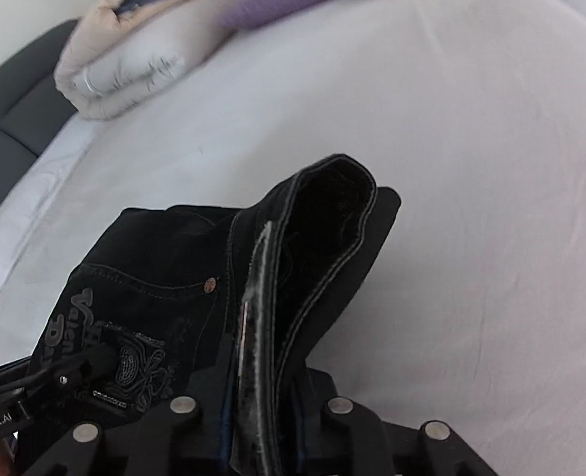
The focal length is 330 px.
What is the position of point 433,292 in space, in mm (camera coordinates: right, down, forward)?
(86, 32, 184)

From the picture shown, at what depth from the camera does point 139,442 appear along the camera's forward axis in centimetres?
5.5

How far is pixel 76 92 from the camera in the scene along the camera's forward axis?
100.4cm

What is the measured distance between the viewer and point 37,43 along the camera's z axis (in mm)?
1201

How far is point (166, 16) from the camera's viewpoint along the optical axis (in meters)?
0.840

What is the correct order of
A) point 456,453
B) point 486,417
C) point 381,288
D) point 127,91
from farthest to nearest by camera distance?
point 127,91 > point 381,288 > point 486,417 > point 456,453

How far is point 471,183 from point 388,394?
0.531 ft

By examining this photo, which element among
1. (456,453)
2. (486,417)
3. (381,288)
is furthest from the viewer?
(381,288)

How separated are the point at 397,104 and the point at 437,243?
18.8 centimetres

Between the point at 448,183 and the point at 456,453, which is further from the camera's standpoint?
the point at 448,183

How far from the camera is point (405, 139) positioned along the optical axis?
281 mm

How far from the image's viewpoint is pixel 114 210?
1.708 ft

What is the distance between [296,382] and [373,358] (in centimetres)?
9.9

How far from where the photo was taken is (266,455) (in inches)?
2.89

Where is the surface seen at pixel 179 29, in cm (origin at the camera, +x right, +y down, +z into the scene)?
(-33.8, -67.6, 84.8)

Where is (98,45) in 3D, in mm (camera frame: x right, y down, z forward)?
(-622, -661, 808)

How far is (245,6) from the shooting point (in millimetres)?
854

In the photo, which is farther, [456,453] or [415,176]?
[415,176]

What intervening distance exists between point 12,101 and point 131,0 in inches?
38.26

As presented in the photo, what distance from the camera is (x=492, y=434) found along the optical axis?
119mm

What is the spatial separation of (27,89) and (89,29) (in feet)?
2.901

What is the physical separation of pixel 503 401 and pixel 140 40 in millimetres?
1142
